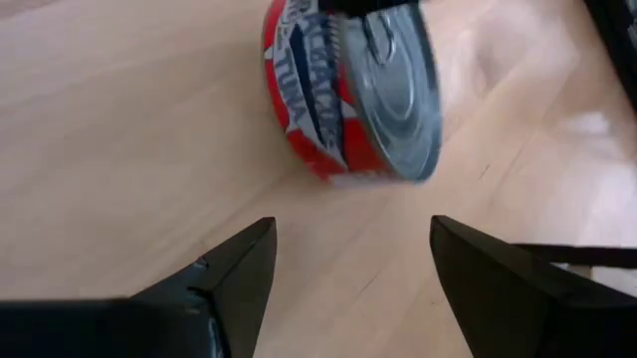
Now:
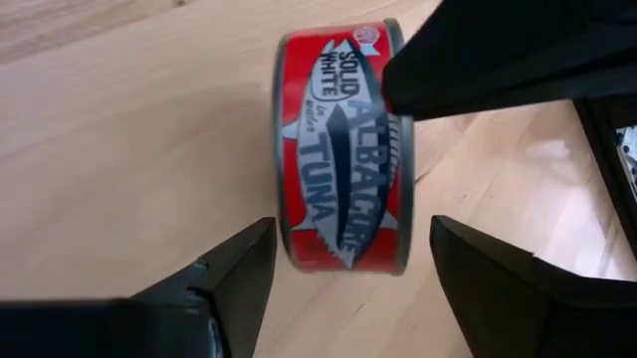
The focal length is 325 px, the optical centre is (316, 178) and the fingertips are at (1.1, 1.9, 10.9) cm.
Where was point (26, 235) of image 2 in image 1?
[25, 189]
